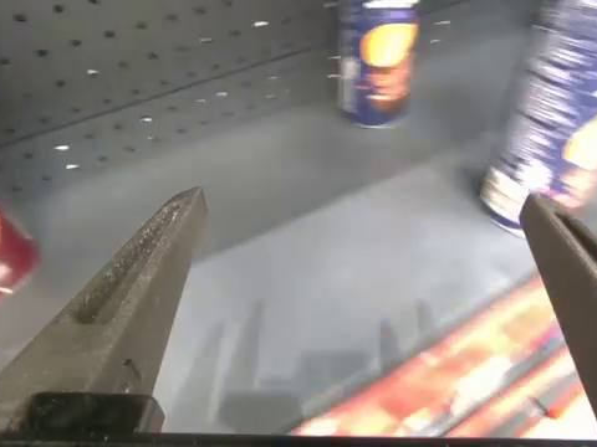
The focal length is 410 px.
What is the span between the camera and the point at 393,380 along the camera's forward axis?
9.15 inches

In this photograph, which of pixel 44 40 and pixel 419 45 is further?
pixel 419 45

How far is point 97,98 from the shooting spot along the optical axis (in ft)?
1.145

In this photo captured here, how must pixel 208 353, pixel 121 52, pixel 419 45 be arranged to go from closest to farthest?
pixel 208 353 → pixel 121 52 → pixel 419 45

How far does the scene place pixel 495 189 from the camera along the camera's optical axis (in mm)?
289

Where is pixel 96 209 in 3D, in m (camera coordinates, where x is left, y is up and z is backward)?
(0.168, 0.012, -0.352)

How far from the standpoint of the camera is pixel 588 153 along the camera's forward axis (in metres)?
0.234

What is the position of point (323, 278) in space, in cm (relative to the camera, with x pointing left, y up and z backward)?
(-1.8, -3.8, -28.1)

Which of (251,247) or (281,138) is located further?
(281,138)

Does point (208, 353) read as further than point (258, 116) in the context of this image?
No

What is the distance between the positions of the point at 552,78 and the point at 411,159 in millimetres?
155

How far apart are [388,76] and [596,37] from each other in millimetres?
188

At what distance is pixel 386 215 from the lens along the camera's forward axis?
1.044ft

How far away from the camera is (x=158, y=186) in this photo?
36.5cm

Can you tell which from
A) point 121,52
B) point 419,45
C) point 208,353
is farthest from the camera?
point 419,45

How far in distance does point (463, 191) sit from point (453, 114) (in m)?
0.117

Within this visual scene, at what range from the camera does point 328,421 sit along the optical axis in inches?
8.68

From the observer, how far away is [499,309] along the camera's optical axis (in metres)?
0.259

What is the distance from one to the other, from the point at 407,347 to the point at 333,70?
0.310 meters

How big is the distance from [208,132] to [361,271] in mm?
224

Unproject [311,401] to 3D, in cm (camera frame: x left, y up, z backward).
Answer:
(-0.8, -10.0, -22.6)

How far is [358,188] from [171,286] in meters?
0.257

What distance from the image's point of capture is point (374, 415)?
0.222 m
